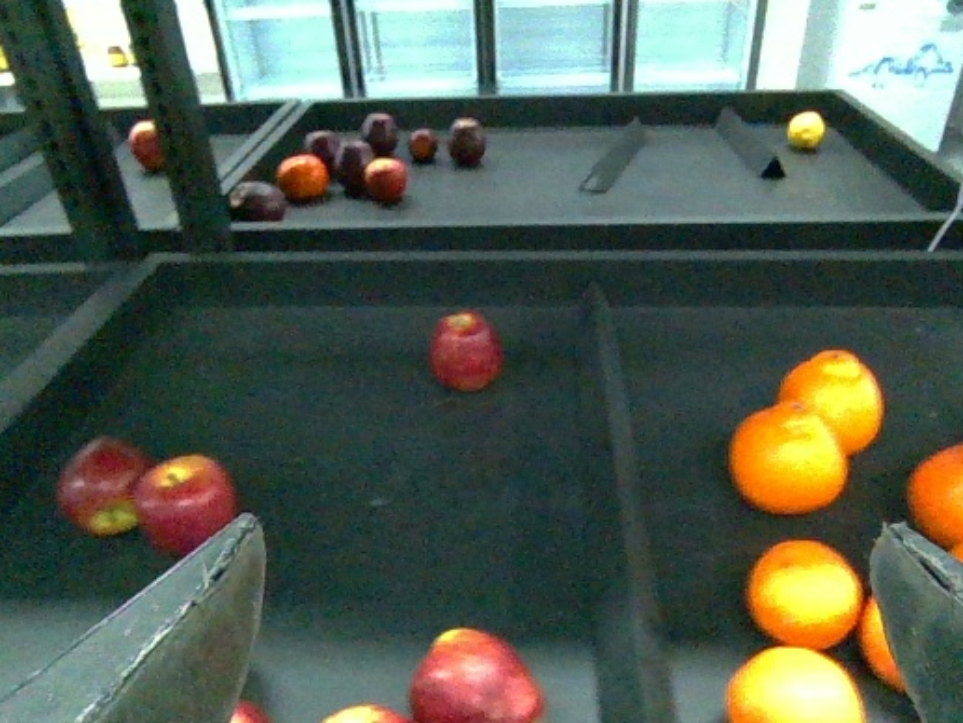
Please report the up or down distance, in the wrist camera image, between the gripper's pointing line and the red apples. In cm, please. down: 31.0
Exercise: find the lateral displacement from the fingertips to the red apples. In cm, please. left: 3.0
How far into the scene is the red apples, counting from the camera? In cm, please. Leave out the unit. 43.8
